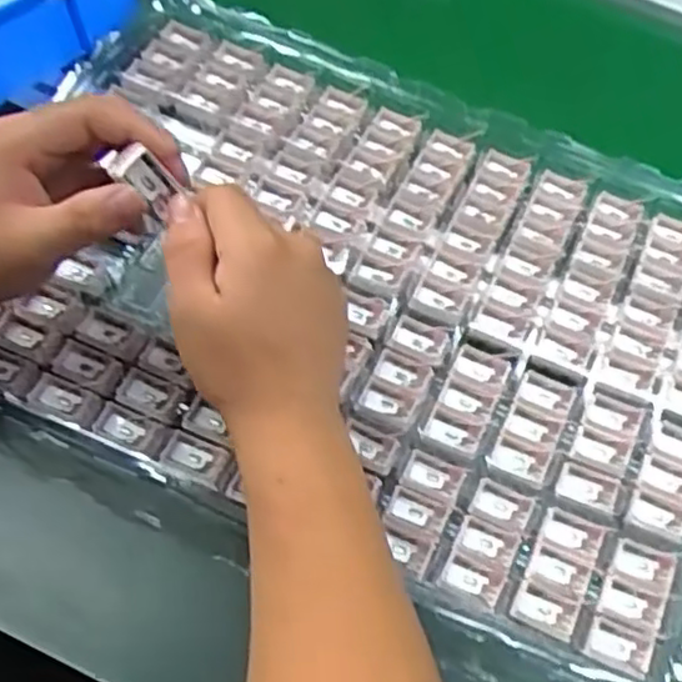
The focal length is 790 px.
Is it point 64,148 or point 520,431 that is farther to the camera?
point 520,431

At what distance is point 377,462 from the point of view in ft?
1.459

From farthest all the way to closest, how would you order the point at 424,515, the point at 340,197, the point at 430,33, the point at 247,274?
the point at 430,33 → the point at 340,197 → the point at 424,515 → the point at 247,274

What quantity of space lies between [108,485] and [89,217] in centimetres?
15.0

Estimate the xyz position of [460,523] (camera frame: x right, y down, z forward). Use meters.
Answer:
(0.066, 0.102, 0.428)

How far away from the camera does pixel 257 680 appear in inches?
13.27

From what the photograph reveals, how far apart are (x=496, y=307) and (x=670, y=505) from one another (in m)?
0.159

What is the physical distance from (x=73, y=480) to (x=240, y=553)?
100 millimetres

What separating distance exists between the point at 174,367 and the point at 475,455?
18.2 centimetres

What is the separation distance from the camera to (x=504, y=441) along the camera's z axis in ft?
1.481

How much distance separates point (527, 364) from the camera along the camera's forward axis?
1.553ft

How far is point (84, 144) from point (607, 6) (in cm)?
50.8

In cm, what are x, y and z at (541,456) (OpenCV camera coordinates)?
(11.7, 6.8, 44.8)

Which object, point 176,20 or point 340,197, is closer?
point 340,197

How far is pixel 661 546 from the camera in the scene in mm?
419

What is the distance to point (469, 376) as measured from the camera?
0.470 m

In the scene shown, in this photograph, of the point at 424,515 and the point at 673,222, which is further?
the point at 673,222

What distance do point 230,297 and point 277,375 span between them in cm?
4.1

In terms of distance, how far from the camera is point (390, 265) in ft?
1.662

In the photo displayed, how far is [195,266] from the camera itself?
0.363m

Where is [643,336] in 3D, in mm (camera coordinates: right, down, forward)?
(192, -3, 487)

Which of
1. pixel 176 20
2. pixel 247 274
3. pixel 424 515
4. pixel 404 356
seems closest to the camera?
pixel 247 274

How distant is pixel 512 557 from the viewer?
1.379 feet
